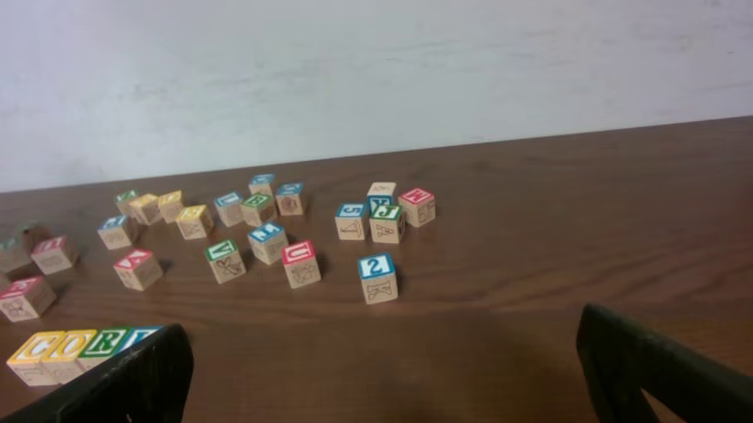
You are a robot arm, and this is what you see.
In the picture, if the red-lettered wooden block seen at (55, 253) slid a little to the right, would the sideways gap between the red-lettered wooden block seen at (55, 253) and the cube seen at (267, 239) widen?

No.

If this photo were mirrored horizontally, which would appear on the left, the red-lettered wooden block seen at (55, 253) or the cube seen at (267, 239)?

The cube.

